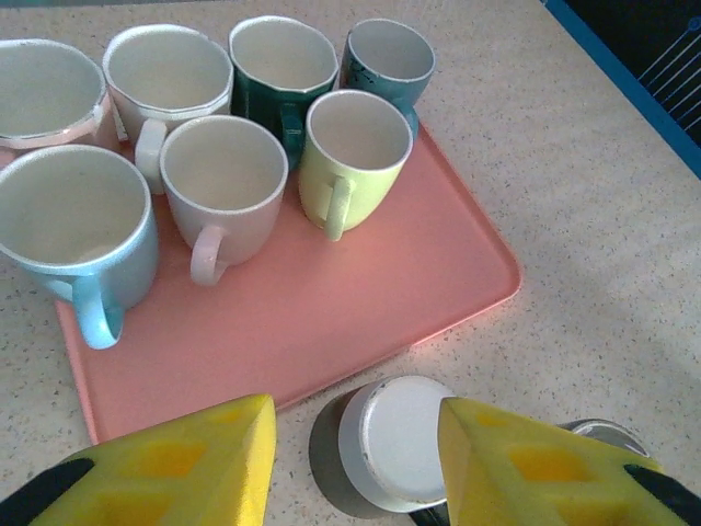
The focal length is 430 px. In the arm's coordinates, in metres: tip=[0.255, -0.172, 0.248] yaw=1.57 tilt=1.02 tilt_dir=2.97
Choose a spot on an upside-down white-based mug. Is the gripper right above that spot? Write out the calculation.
Upside-down white-based mug: pixel (401, 438)
Where the gripper would land: (265, 477)
Error right in the picture: about 0.062 m
Error up in the picture: about 0.015 m
Picture right, in the arm's axes = (cos(yaw), sin(yaw)) = (cos(1.57), sin(1.57)) = (0.001, 1.000)
Picture up, in the arm's axes = (-sin(yaw), cos(yaw)) = (-1.000, 0.001)
Move = error right * picture right + error up * picture up = 0.062 * (0.001, 1.000) + 0.015 * (-1.000, 0.001) = (-0.015, 0.062) m
Goal = tip + move = (0.255, -0.172) + (-0.015, 0.062) = (0.240, -0.110) m
Length of the move = sqrt((-0.015)^2 + 0.062^2) = 0.064 m
Lined up (within 0.02 m)? 0.064 >= 0.02, so no
